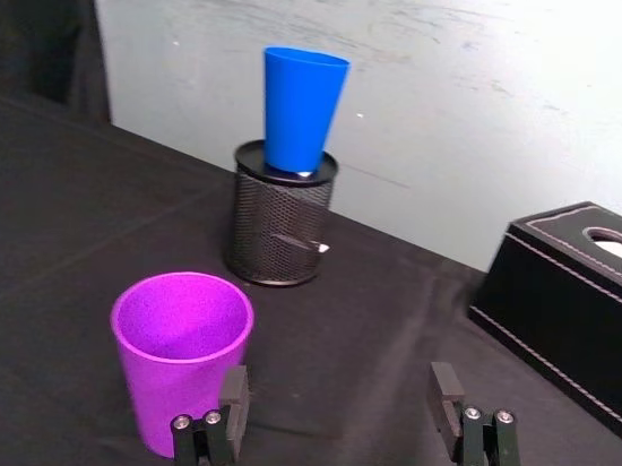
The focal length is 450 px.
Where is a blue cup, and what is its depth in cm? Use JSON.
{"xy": [302, 79], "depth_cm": 29.8}
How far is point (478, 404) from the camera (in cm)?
29.6
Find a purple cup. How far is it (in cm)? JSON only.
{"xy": [182, 326], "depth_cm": 24.3}
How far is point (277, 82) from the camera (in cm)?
30.6
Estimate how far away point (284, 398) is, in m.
0.273
